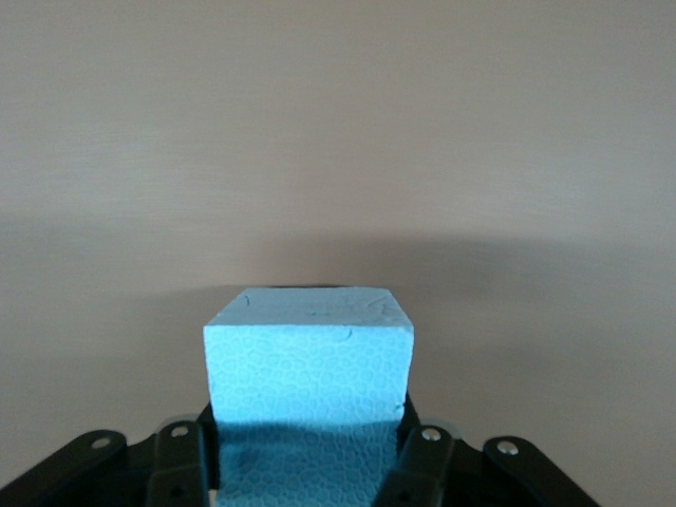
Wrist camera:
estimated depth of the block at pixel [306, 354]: 122mm
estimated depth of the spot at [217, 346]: 121mm
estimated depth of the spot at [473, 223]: 191mm
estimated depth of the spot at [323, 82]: 180mm
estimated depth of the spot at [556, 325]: 199mm
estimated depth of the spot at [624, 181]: 196mm
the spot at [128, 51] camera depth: 172mm
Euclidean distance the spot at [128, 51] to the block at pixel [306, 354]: 150mm
